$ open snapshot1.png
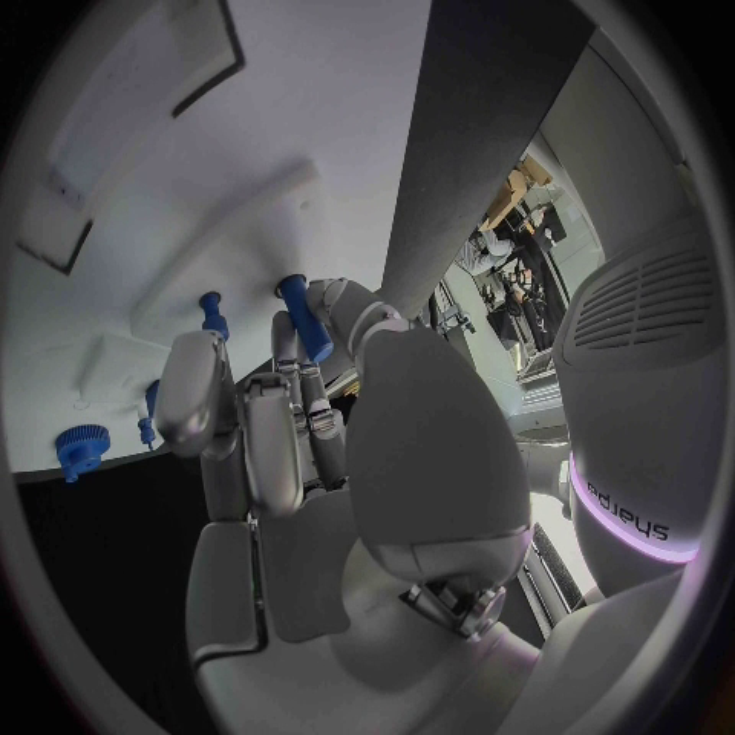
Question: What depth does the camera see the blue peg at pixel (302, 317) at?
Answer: About 4.4 inches

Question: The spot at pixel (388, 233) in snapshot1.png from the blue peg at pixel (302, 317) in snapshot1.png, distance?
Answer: About 3.6 inches

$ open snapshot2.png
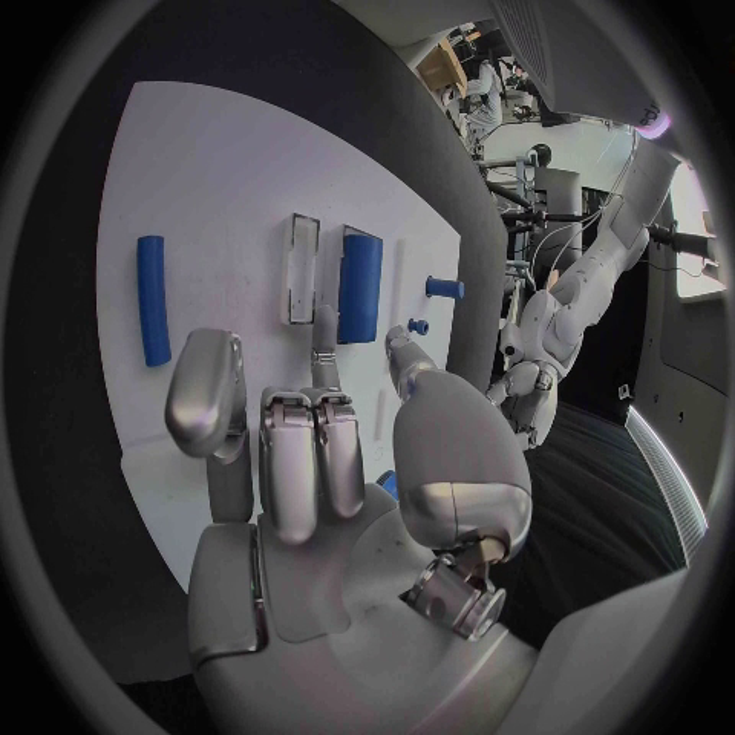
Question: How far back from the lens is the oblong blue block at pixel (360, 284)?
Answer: About 5.2 inches

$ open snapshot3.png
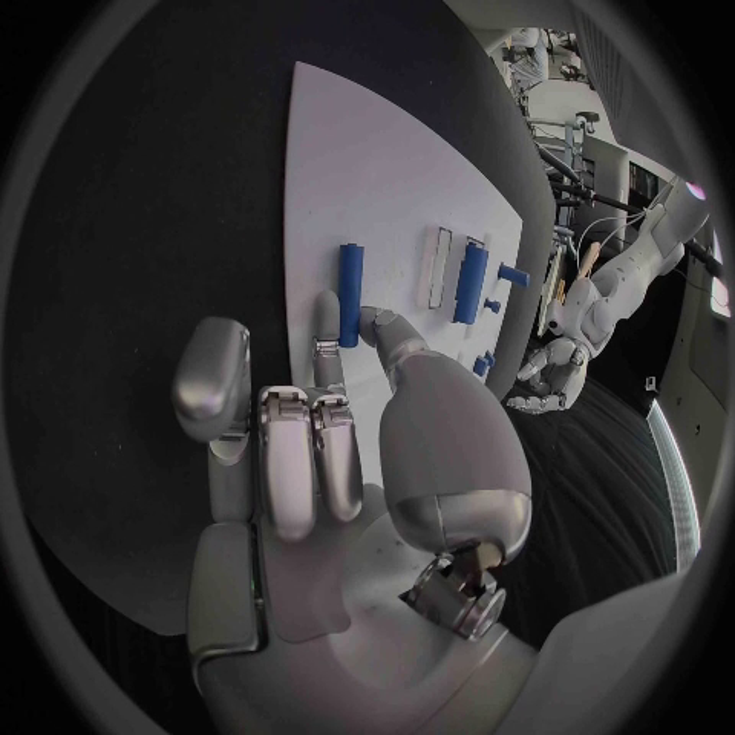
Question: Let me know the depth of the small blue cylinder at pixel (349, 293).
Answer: About 4.6 inches

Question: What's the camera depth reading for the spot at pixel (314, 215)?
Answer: About 4.0 inches

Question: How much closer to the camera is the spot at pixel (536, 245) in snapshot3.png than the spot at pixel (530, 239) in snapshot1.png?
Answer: 54.2 inches

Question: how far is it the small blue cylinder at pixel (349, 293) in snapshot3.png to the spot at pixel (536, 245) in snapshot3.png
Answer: About 21.8 inches

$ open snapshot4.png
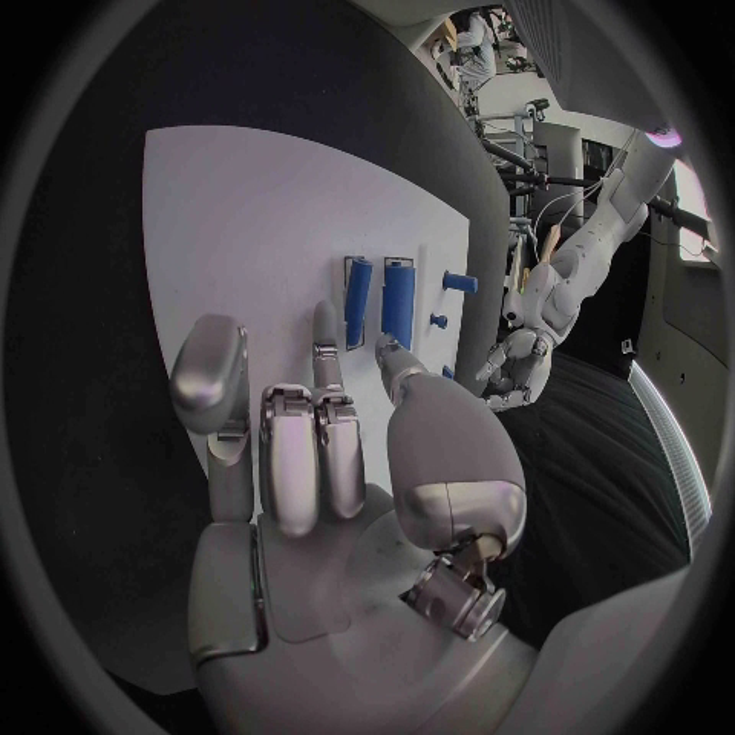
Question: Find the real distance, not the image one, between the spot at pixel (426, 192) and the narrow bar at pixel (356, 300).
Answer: About 6.2 inches

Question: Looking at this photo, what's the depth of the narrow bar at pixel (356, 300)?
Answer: About 5.5 inches

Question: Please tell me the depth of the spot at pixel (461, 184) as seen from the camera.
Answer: About 10.1 inches

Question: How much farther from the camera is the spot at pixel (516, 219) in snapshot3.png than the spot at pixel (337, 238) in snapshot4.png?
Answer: 4.5 inches

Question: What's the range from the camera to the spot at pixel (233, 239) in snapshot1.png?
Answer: About 2.8 inches

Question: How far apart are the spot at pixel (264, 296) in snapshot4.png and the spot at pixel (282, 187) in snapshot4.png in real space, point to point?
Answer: About 2.2 inches

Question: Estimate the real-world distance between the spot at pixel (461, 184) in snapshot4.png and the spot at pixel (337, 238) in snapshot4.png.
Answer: About 10.3 inches

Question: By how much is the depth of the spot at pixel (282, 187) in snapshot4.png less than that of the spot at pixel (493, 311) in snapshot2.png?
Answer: 16.3 inches

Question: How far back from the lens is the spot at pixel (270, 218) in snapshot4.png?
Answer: About 4.0 inches

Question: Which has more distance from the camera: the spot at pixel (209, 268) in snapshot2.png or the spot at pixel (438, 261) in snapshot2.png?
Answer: The spot at pixel (438, 261) in snapshot2.png

